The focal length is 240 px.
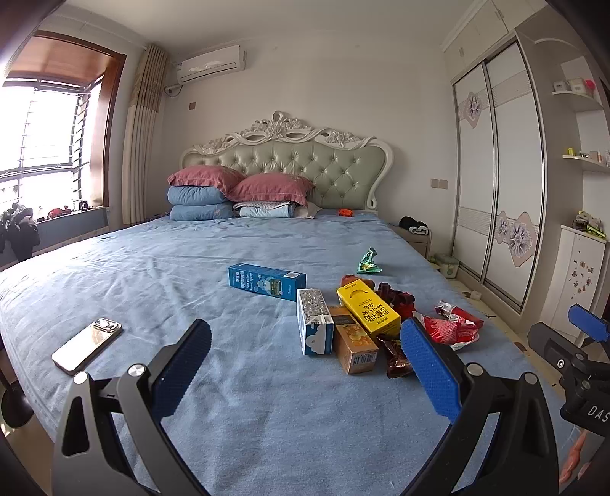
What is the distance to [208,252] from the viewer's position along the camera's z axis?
79.3cm

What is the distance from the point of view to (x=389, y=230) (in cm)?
129.3

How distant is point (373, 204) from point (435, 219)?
69.5cm

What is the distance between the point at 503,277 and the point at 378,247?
1.24 m

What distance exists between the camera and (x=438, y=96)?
5.666ft

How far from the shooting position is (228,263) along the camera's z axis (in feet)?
2.24

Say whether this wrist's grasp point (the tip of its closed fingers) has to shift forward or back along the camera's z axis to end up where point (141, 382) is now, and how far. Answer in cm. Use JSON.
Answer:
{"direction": "back", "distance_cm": 7.4}

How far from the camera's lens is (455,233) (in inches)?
81.14

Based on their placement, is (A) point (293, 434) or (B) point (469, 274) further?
(B) point (469, 274)

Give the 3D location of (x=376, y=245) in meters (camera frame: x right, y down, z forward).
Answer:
(0.288, -0.040, 0.935)

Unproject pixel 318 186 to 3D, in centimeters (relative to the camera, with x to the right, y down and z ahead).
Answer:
(11.1, -61.7, 204.5)

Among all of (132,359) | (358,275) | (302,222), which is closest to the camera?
(132,359)

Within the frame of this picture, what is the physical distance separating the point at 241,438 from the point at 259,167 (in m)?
2.20

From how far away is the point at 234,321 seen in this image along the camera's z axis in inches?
14.92

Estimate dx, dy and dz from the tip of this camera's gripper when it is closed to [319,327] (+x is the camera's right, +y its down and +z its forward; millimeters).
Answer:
(16, 55, 150)

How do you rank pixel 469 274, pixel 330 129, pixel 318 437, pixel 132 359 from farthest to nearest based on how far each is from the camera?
pixel 330 129, pixel 469 274, pixel 132 359, pixel 318 437

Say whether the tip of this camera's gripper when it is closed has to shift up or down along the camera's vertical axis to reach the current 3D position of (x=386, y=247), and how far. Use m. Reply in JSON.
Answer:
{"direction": "up", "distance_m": 0.068}

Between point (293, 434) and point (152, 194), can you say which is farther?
point (152, 194)

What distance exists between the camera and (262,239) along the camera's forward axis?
1006 millimetres

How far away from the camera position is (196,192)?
1690mm

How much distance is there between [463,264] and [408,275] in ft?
5.70

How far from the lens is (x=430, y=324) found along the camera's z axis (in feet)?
1.03

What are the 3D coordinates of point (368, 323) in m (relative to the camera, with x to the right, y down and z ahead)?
(0.085, 0.094, 0.309)

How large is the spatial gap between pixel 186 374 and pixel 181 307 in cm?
38.4

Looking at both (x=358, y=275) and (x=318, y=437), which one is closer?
(x=318, y=437)

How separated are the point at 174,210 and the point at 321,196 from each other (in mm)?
1302

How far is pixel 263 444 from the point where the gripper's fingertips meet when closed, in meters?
0.14
